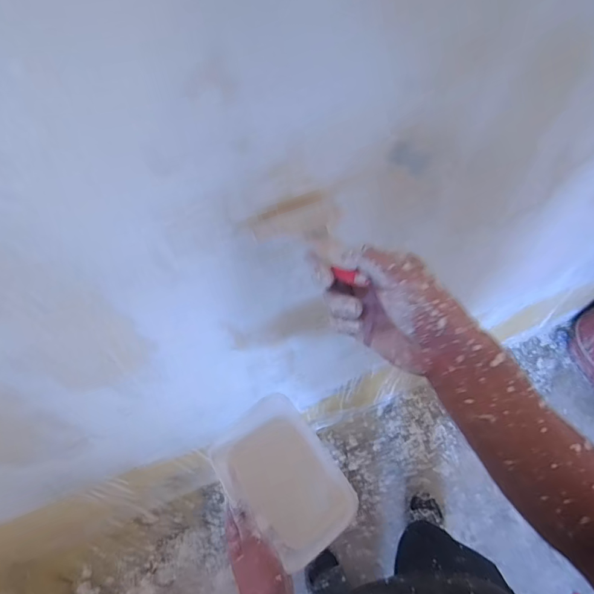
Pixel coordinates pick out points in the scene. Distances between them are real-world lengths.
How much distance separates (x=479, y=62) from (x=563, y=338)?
1.024 metres

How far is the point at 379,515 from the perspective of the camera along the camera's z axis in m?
1.286

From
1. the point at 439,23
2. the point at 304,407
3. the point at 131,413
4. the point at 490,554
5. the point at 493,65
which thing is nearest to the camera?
the point at 131,413

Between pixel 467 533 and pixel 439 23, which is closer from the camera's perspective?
pixel 467 533

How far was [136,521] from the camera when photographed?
1.280m

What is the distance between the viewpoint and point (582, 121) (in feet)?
3.977

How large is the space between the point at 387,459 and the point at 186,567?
688 mm

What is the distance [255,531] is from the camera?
0.455 meters

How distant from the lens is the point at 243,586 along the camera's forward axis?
428 millimetres

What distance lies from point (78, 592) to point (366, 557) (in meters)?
0.812

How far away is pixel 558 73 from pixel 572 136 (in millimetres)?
186

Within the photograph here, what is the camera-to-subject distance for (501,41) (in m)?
1.344

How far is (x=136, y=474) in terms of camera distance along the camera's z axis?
103.6 centimetres

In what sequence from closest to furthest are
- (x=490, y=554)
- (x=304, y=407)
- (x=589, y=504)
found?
(x=589, y=504), (x=304, y=407), (x=490, y=554)

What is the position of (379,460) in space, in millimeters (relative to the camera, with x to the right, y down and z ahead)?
(269, 535, 1392)

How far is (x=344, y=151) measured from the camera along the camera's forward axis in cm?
127.2

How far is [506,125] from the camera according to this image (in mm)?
1468

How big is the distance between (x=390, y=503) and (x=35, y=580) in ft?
3.359

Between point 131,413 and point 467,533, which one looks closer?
point 131,413

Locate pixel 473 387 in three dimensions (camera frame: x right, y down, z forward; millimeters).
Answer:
(129, 66, 312)

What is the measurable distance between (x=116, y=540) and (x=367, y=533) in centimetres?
74.4

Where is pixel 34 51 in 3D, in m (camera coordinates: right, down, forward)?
(-0.673, -0.630, 1.094)
